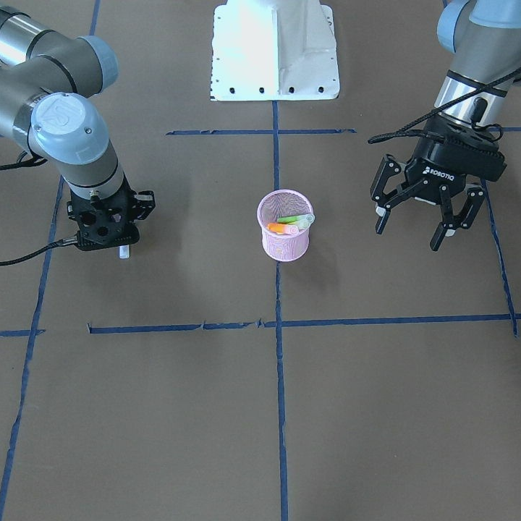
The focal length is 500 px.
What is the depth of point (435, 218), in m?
0.93
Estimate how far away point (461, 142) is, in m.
0.54
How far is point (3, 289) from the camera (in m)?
0.84
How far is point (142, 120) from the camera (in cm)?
99.3
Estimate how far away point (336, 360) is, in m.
0.81
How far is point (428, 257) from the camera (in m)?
0.90
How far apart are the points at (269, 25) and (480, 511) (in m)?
0.90
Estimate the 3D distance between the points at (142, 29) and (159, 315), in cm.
65.7
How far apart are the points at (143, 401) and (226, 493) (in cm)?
18.9
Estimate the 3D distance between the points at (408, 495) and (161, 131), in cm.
78.2
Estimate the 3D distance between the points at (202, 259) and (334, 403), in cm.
33.6
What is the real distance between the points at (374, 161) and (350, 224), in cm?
15.0
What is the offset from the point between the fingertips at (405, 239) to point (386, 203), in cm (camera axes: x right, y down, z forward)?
-3.2, -4.6, -3.7
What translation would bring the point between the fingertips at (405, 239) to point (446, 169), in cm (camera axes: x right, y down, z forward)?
3.4, -8.2, -8.4
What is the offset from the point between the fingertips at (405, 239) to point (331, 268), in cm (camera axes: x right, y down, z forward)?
-9.8, 4.1, 18.0
